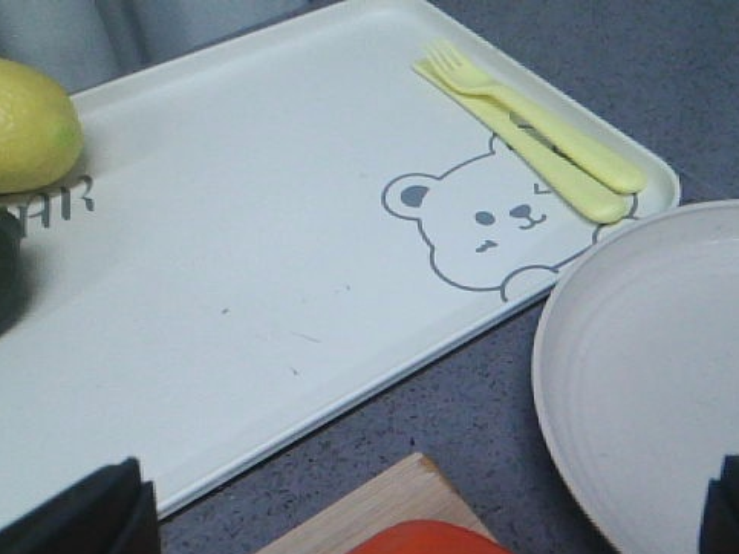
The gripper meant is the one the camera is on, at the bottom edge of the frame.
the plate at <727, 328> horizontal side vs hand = Right.
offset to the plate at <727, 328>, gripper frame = 12.8 cm right / 3.6 cm down / 19.7 cm forward.
